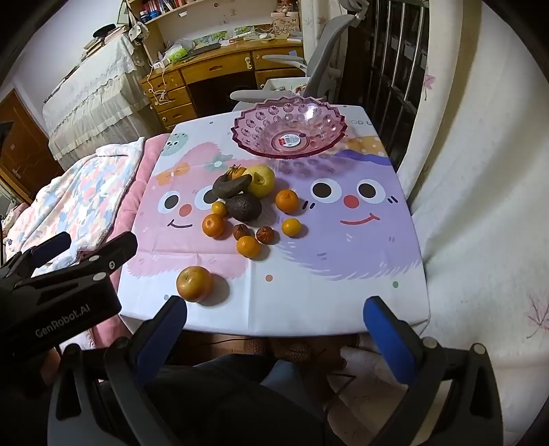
When the spot at [233, 313] and the spot at [131, 260] are compared by camera distance, the farther is the spot at [131, 260].
The difference in camera distance, the spot at [269, 109] minus the spot at [388, 230], is 14.0 centimeters.
In camera coordinates, the spot at [106, 218] has a depth of 63.6 centimeters.
